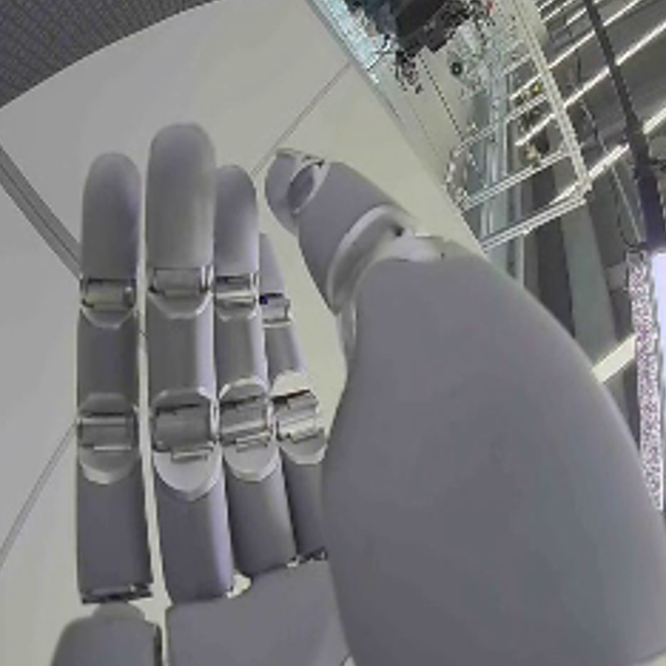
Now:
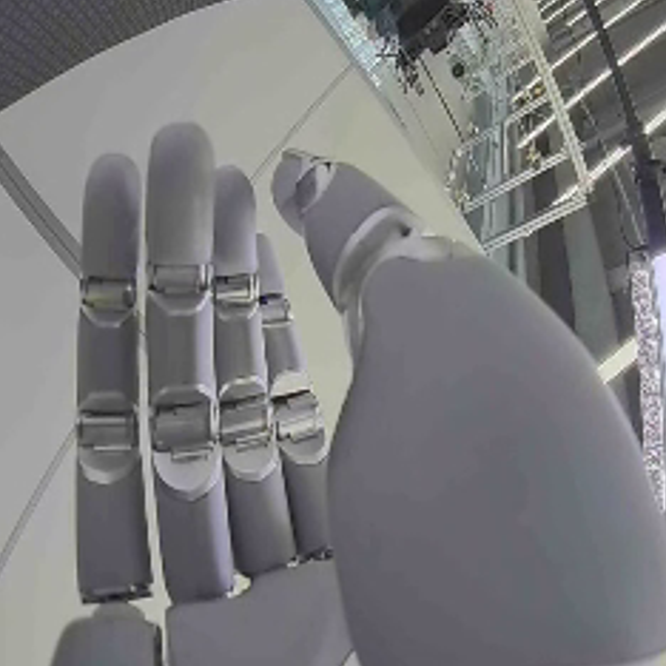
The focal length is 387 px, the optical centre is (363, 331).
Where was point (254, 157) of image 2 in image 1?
[254, 156]
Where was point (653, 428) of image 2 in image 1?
[650, 427]
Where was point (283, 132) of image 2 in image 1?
[280, 130]
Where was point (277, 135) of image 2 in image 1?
[275, 133]
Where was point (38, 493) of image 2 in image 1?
[36, 491]
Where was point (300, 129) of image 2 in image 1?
[297, 127]
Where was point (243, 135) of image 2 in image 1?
[241, 132]
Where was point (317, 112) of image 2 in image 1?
[315, 110]
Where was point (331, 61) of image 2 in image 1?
[329, 58]
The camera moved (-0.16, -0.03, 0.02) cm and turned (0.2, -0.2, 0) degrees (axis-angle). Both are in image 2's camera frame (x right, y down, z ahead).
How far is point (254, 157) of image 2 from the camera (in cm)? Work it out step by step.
Same point in image 1: (254, 156)
Lens distortion: too large to triangulate
Depth by eye ~ 117.1 cm
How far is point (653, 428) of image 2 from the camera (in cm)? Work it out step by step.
Same point in image 1: (650, 427)
Lens distortion: too large to triangulate
Depth by eye ~ 51.3 cm
